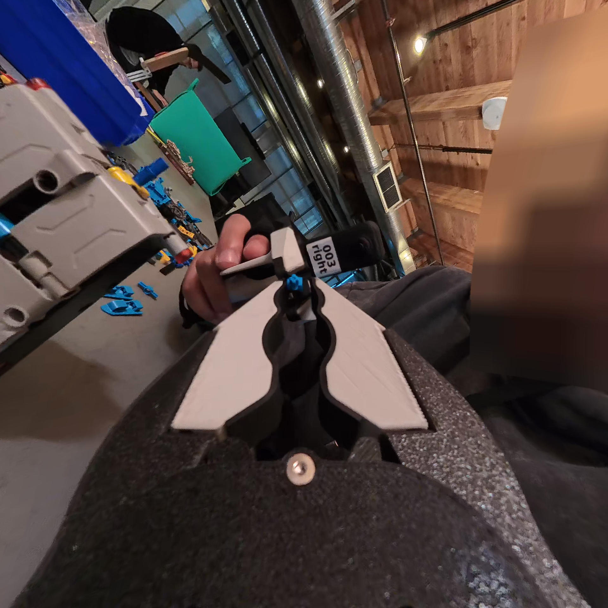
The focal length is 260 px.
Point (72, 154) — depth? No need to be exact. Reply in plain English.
The distance between the lens and point (72, 154) is 0.08 m.
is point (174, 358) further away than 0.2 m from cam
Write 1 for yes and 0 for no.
1
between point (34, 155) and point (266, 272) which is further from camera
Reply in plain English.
Checking point (34, 155) against point (266, 272), the farther from the camera turns out to be point (266, 272).
